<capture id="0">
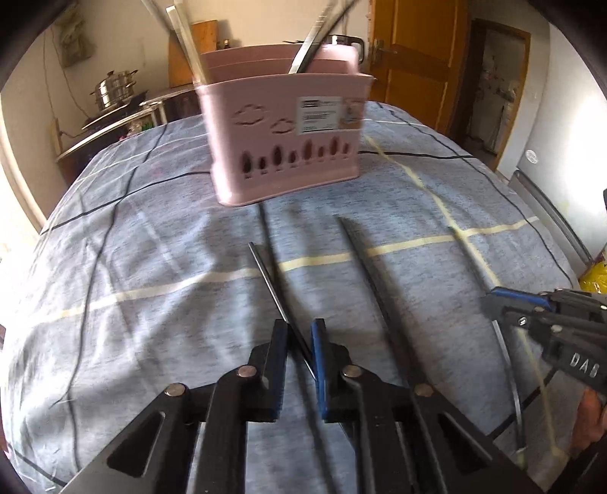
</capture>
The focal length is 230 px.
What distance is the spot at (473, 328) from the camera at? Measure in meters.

around 0.123 meters

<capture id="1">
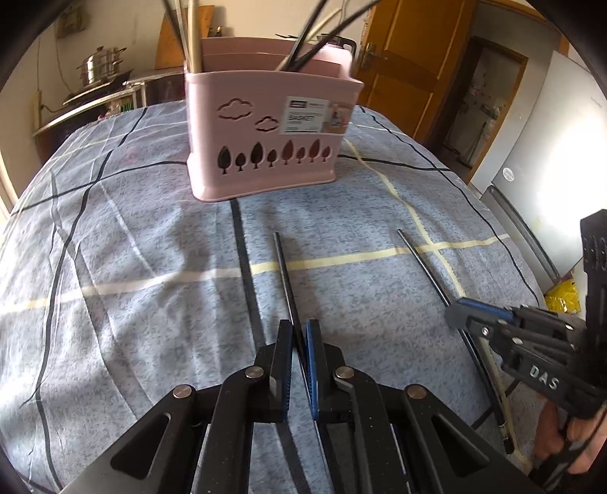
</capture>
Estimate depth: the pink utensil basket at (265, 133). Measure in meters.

around 0.160 meters

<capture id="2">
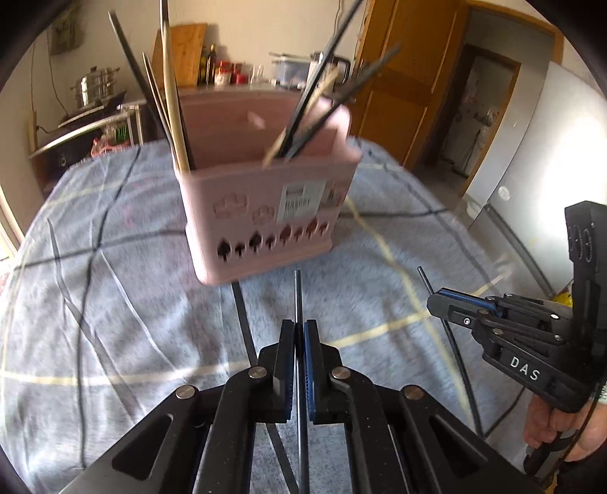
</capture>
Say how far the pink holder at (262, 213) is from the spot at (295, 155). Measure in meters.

around 0.050 meters

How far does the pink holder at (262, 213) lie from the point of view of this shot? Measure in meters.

around 0.171 meters

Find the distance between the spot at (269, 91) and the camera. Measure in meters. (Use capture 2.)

around 0.863 meters

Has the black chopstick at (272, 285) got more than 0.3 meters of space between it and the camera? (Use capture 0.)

no

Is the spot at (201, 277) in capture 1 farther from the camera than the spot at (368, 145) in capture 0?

no

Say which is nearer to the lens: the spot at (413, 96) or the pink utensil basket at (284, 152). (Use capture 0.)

the pink utensil basket at (284, 152)

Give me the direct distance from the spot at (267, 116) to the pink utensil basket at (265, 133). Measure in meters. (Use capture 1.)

around 0.015 meters

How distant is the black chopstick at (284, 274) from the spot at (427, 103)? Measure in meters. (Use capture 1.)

around 1.837 meters

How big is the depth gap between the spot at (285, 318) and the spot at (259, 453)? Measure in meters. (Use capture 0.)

around 0.046 meters

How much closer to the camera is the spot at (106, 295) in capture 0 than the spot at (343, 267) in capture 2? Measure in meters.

0.103 meters

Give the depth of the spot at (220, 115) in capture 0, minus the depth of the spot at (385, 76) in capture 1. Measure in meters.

-0.872 meters

